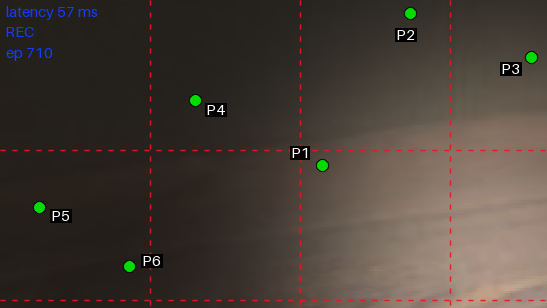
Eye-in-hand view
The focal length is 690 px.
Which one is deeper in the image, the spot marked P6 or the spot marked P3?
the spot marked P3
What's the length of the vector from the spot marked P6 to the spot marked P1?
approximately 18.6 cm
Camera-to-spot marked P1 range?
approximately 57.2 cm
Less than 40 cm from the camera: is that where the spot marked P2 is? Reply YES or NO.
NO
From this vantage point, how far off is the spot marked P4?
approximately 61.6 cm
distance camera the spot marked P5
approximately 57.4 cm
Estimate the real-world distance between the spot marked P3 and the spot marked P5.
approximately 44.1 cm
